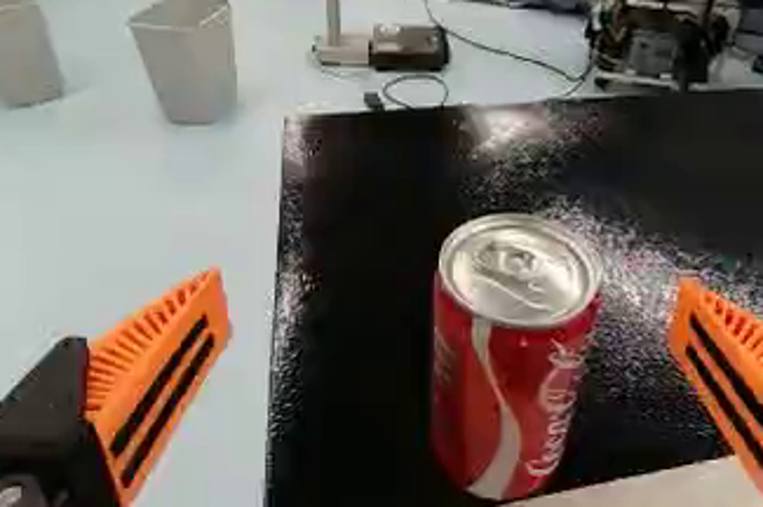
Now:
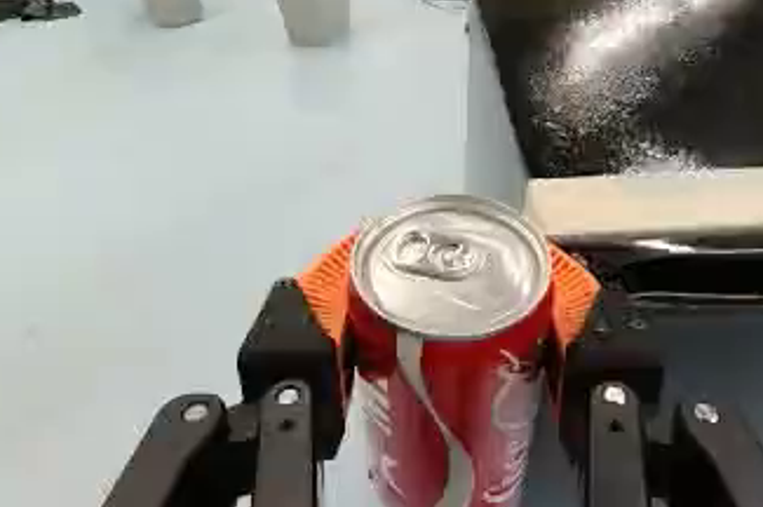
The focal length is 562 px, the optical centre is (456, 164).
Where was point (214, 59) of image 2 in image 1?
[73, 143]
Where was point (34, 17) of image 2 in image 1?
out of view
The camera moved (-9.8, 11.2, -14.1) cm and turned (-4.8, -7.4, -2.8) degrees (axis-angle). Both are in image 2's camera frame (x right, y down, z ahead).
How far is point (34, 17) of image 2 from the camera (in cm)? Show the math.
Same point in image 1: out of view, so can't triangulate
Estimated depth ≈ 238.8 cm
